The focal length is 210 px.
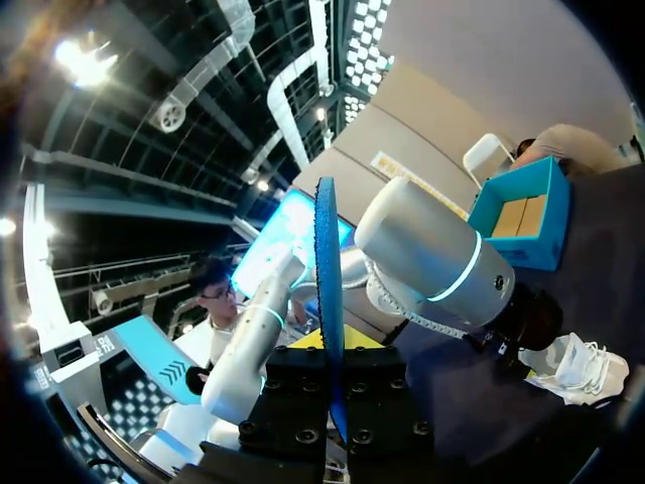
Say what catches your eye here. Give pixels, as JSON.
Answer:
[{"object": "blue box", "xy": [529, 216]}]

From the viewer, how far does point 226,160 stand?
6.08m

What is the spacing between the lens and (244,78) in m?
4.17

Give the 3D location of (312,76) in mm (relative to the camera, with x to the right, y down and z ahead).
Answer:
(-772, -5504, 5133)

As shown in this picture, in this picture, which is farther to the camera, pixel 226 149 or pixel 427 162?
pixel 226 149

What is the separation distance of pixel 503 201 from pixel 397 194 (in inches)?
32.10

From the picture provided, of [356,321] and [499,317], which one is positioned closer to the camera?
[499,317]

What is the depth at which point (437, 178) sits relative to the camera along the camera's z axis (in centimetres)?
215.4

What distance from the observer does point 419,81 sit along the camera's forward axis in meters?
1.52

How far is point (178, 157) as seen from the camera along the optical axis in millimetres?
4484

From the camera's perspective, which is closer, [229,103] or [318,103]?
[229,103]

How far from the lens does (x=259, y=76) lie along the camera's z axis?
406.4cm

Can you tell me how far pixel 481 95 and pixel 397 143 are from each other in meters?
1.20

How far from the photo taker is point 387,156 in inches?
84.47

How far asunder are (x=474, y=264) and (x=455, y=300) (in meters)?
0.04

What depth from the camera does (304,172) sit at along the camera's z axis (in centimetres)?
196.3

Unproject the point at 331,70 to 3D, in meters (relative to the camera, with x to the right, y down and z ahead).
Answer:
(-0.197, -5.889, 5.207)

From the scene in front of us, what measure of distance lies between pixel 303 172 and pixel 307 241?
0.69 metres
